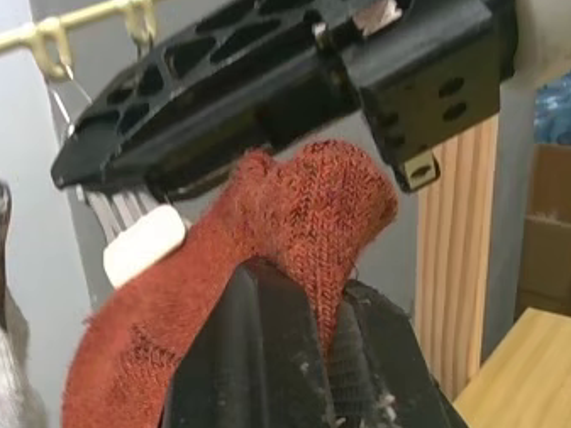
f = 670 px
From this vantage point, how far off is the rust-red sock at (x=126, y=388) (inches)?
4.3
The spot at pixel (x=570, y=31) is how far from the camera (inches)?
5.1
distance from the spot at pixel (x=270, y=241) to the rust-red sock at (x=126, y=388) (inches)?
1.5
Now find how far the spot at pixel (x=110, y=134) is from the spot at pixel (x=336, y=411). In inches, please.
3.6
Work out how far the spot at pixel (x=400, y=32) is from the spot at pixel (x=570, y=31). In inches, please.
1.4
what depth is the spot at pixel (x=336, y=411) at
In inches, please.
2.7
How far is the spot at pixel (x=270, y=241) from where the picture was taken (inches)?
3.7
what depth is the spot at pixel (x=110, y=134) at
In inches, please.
5.6
